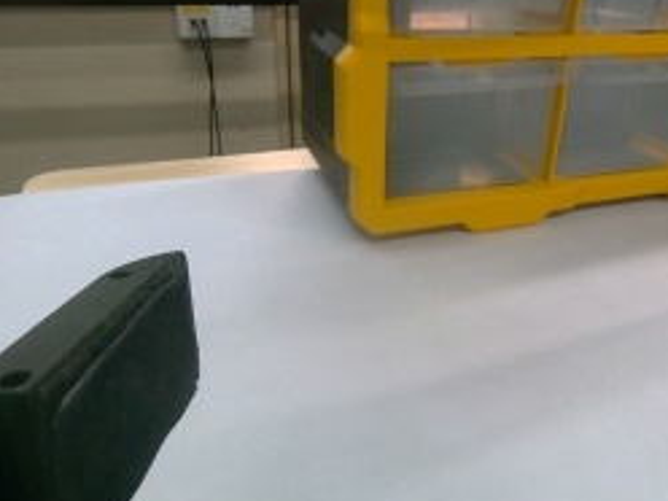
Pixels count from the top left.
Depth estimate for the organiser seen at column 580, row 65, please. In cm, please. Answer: 33.6 cm.
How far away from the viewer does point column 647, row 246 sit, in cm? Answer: Depth: 35.1 cm.
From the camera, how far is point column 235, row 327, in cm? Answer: Close to 28.9 cm.
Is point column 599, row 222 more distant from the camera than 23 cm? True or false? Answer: True.
